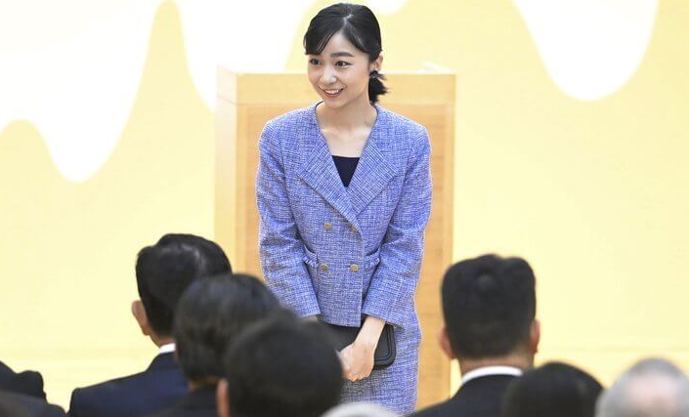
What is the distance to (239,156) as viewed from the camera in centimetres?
1029

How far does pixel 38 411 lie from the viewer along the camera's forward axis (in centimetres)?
581

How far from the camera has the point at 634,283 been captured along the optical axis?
1549 centimetres

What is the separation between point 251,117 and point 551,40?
503cm

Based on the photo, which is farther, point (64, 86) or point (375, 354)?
point (64, 86)

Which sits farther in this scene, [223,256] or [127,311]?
[127,311]

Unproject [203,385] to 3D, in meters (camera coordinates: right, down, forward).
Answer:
(-0.25, 0.31, 5.68)

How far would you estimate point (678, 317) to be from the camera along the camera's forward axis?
15.5 metres

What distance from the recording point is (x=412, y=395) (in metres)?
8.26

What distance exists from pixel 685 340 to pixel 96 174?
9.91 ft

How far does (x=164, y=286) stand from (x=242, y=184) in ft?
12.0

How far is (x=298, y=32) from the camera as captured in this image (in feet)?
48.0

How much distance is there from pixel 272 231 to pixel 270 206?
0.35ft

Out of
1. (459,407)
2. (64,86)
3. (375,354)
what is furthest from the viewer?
(64,86)

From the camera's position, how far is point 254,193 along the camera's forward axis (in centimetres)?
1032

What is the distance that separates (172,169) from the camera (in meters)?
14.6

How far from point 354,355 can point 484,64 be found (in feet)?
23.6

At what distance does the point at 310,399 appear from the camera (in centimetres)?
461

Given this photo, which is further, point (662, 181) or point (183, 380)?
point (662, 181)

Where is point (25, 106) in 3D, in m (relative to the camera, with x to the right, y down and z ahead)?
(-1.41, -0.45, 14.26)

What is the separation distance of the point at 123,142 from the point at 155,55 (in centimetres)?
42

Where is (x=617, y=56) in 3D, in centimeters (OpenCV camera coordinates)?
(129, -72, 1520)

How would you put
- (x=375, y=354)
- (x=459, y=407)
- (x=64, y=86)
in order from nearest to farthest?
(x=459, y=407) → (x=375, y=354) → (x=64, y=86)
